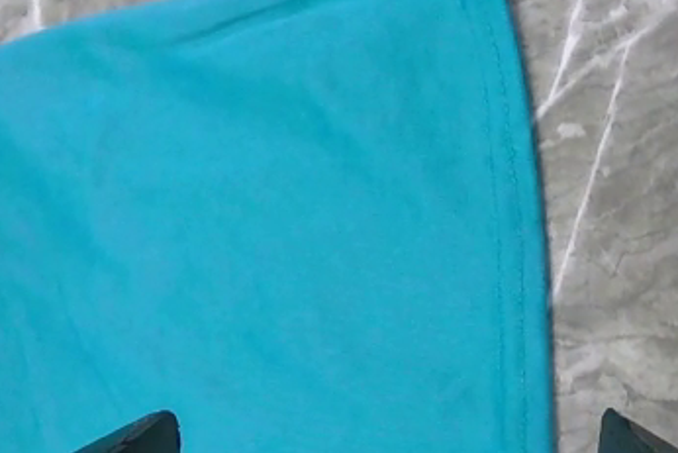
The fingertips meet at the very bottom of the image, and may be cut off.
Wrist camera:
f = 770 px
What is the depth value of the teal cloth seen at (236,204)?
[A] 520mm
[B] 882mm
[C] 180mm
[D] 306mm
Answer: [D]
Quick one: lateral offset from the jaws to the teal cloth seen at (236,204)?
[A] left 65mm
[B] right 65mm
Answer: [A]
